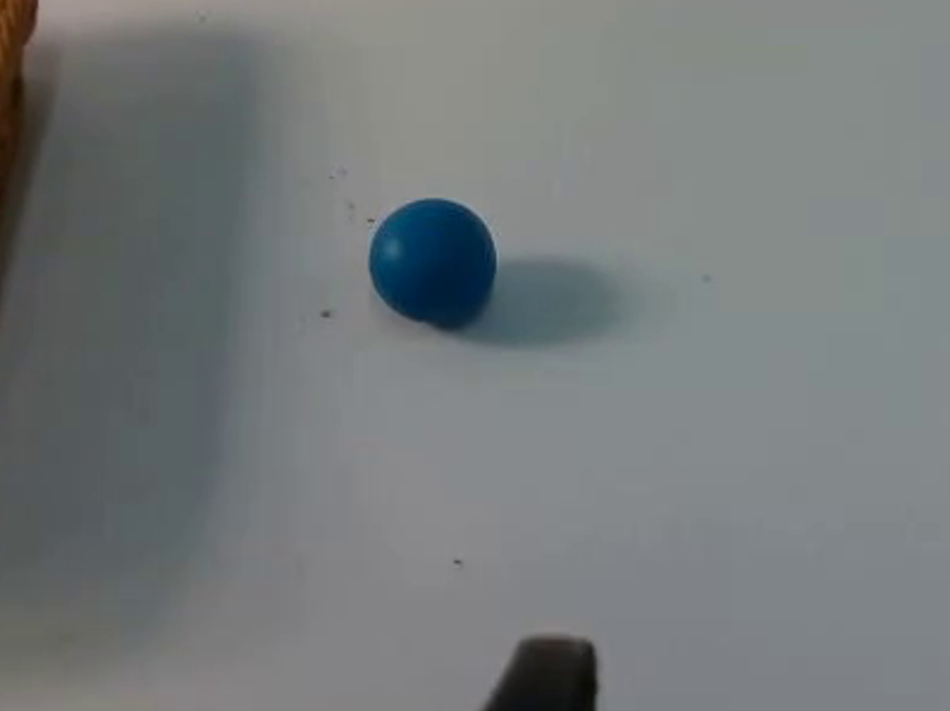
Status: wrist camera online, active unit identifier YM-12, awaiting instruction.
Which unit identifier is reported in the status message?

YM-12

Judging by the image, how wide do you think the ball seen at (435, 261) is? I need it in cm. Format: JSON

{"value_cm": 4.2}

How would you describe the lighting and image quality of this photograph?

The lighting is rather dim with soft shadows, and the image is somewhat blurry.

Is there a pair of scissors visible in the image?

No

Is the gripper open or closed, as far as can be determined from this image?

It cannot be determined

